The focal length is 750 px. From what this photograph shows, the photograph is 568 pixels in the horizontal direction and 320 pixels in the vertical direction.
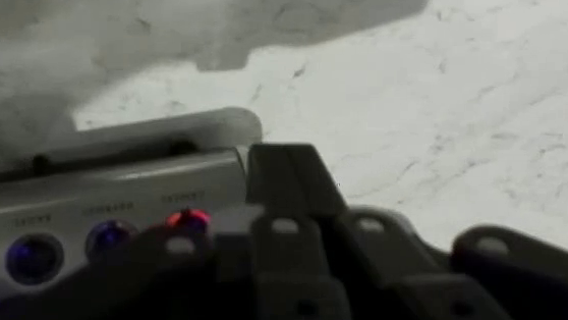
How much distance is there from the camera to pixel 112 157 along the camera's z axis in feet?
0.858

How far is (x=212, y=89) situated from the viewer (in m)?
0.247

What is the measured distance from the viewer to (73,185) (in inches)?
8.93

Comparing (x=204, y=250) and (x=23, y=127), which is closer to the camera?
(x=204, y=250)

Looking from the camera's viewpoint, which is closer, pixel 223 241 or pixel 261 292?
pixel 261 292

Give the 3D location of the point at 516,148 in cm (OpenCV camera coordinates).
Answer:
(9.4, -0.6, 33.3)

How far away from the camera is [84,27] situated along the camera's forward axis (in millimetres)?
206

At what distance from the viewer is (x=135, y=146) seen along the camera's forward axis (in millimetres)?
260

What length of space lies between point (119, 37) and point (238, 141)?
0.241 ft

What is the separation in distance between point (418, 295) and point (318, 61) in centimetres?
15.2

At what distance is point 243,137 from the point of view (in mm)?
273

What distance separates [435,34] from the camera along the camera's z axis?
0.835 ft

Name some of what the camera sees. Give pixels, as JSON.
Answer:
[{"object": "small round red-lit button", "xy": [188, 221]}]

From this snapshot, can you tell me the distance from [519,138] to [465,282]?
230mm

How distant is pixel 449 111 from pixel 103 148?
5.15 inches

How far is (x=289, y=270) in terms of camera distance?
0.115 metres

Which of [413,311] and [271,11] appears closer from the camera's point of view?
[413,311]

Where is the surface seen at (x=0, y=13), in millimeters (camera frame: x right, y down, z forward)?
(-77, -40, 192)
